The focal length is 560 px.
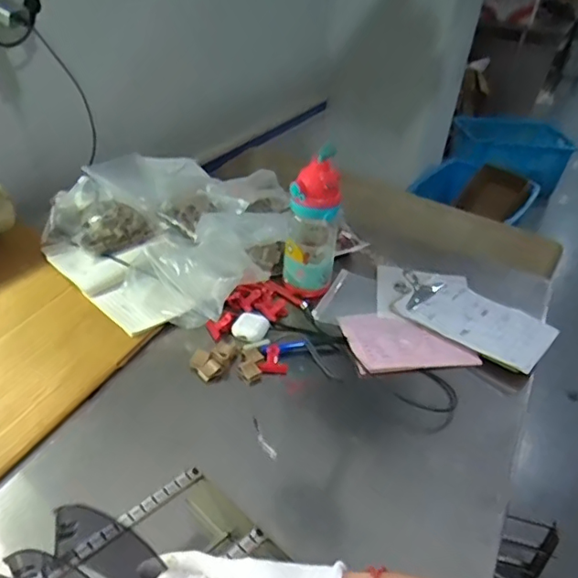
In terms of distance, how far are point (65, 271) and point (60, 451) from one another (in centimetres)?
29.6

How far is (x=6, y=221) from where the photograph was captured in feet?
2.683

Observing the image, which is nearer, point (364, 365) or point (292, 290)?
point (364, 365)

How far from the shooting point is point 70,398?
2.142 feet

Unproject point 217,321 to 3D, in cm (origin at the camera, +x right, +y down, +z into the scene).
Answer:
(-9.9, 4.5, 77.7)

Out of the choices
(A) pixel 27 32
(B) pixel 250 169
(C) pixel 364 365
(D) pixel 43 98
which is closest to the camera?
(C) pixel 364 365

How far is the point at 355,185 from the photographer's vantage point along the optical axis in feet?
5.425

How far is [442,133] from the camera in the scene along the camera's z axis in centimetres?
267.6

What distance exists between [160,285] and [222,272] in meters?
0.128

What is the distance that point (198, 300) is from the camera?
77.9 cm

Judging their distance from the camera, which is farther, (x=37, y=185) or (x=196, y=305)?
(x=37, y=185)

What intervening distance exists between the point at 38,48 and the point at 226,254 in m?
0.573

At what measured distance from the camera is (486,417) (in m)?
0.682

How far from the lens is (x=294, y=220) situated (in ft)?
2.651

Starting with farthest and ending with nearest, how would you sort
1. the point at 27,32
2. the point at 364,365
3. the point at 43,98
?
the point at 43,98
the point at 27,32
the point at 364,365

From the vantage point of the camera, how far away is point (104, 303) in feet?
2.539

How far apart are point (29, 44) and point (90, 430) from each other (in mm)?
780

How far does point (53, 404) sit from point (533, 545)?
1.201 meters

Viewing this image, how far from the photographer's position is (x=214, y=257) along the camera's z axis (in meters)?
0.875

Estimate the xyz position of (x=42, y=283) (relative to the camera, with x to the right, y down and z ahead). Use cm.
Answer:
(-34.7, -0.7, 79.4)

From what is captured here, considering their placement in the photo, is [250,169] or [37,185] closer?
[37,185]

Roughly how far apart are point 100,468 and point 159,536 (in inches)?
4.62

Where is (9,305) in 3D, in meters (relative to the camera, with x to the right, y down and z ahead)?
(-0.374, 0.021, 0.756)
